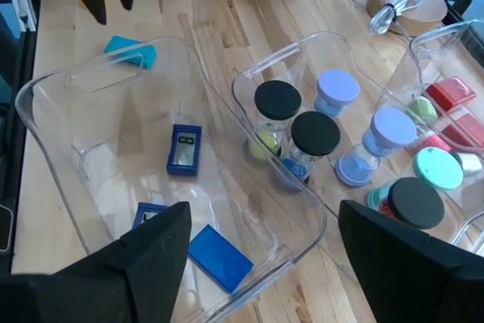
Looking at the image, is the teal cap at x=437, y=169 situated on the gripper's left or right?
Right.
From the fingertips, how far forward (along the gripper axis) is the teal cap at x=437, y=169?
15.1 cm.
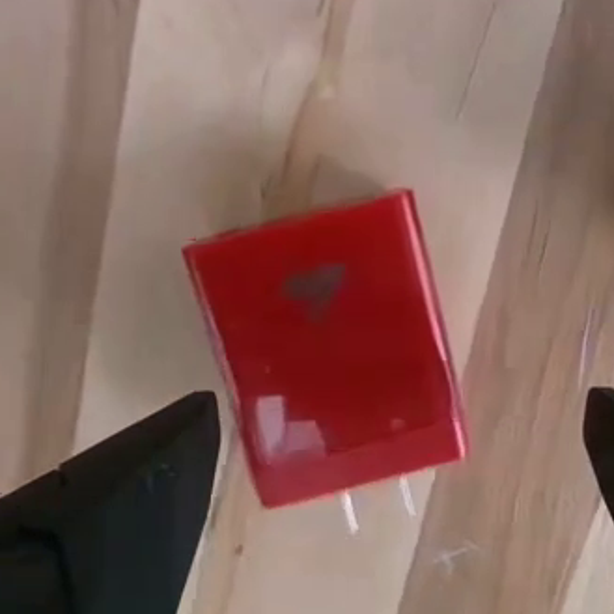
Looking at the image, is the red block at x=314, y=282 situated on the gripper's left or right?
Left.
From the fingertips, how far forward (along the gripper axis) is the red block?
0.7 cm.
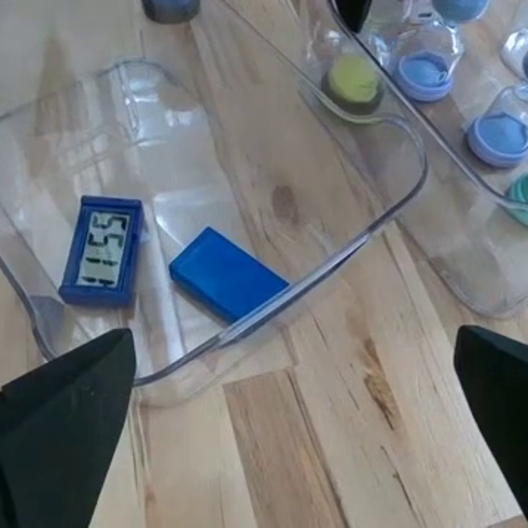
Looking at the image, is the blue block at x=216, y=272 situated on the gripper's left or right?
Left.
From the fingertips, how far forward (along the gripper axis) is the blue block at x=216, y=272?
14.5 cm.
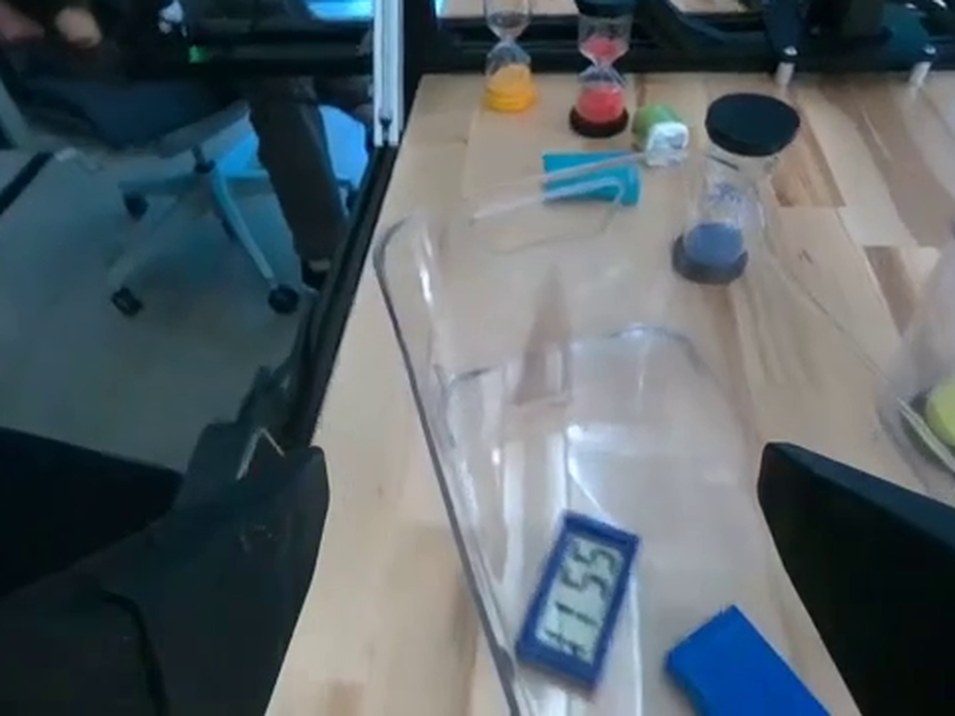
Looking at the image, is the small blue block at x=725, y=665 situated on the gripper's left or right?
Right.
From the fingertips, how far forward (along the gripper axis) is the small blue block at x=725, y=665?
8.5 cm.
